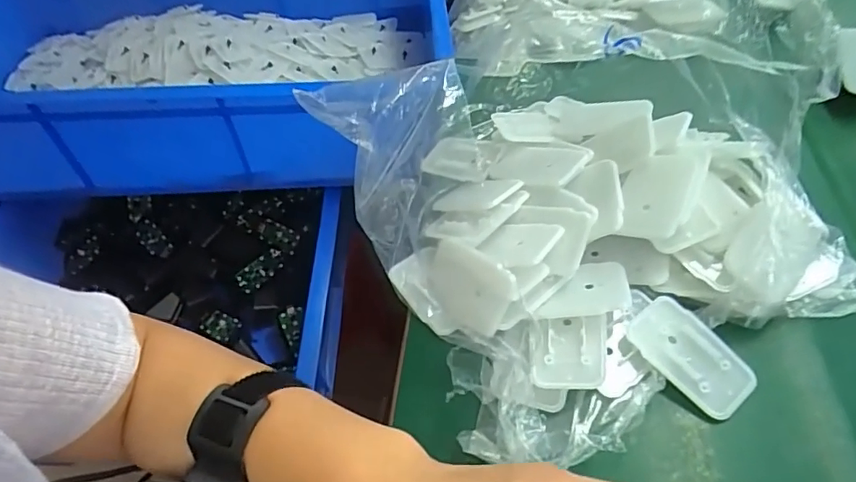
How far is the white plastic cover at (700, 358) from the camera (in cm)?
30.4
